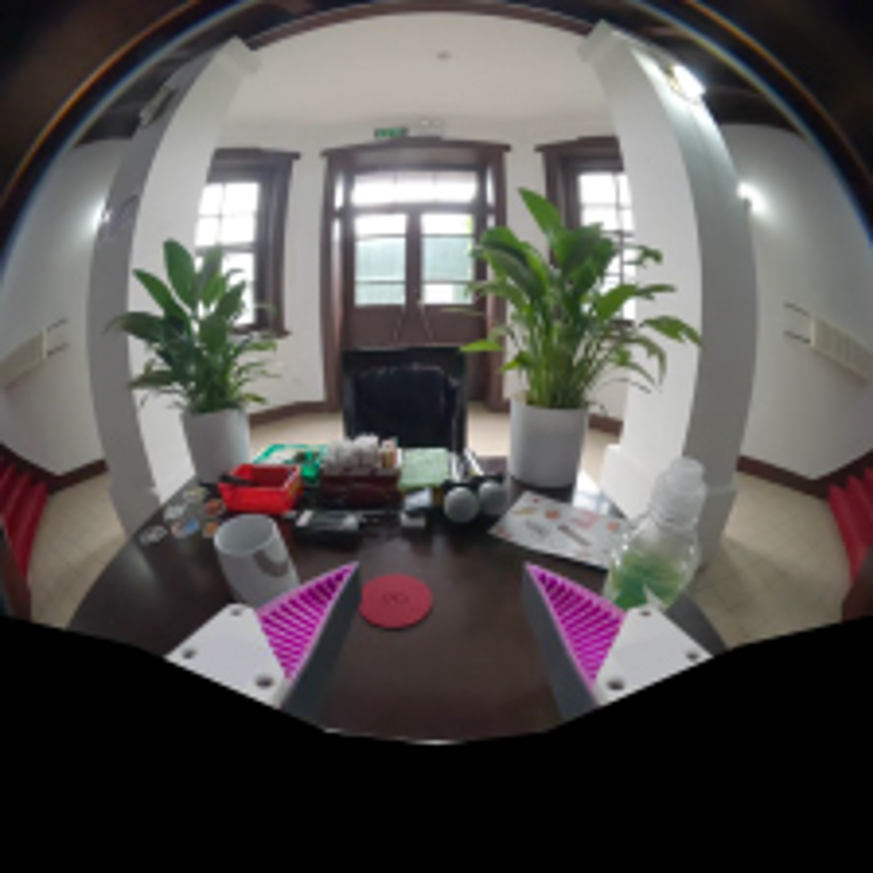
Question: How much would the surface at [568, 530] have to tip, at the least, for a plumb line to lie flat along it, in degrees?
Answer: 87

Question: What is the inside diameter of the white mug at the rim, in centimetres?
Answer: 7.8

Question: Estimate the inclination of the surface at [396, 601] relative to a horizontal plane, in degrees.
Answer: 1

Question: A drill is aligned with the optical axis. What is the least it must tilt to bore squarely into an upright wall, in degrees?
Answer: 22

